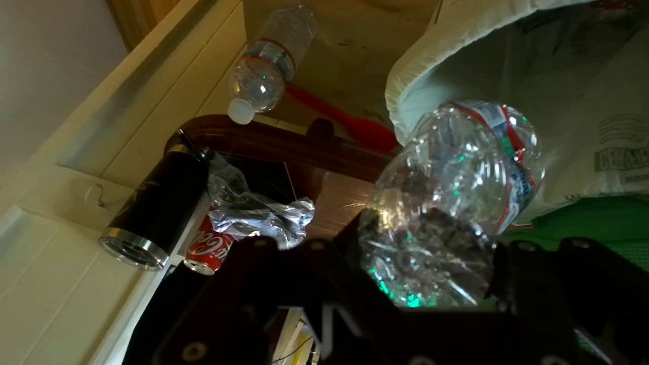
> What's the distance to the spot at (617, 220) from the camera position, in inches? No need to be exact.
12 inches
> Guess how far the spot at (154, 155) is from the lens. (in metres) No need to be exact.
0.70 metres
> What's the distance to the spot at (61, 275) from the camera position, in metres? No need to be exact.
0.56 metres
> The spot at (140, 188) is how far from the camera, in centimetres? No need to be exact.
53 centimetres
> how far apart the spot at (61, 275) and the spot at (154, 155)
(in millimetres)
248 millimetres
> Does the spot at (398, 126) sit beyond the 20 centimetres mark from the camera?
yes
